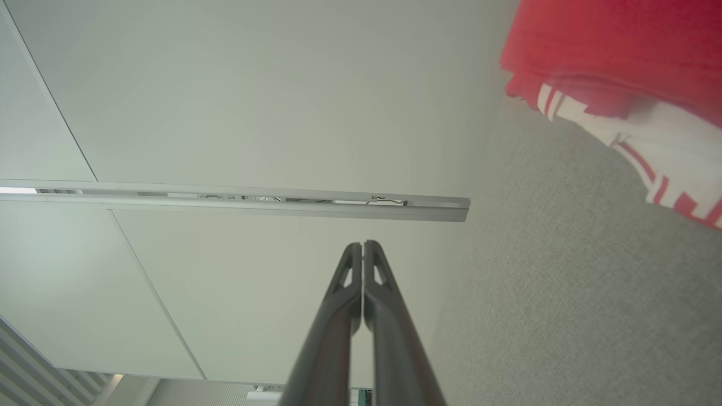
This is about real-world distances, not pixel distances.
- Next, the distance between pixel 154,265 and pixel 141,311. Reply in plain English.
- approx 0.305 m
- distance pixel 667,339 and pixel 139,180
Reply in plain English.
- Approximately 0.998 m.
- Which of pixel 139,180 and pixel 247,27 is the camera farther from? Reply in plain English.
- It would be pixel 139,180.
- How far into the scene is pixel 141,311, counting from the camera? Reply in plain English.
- 1.077 m from the camera.
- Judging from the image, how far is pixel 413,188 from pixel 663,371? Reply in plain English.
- That's roughly 0.621 m.
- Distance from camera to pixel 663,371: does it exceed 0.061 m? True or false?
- True
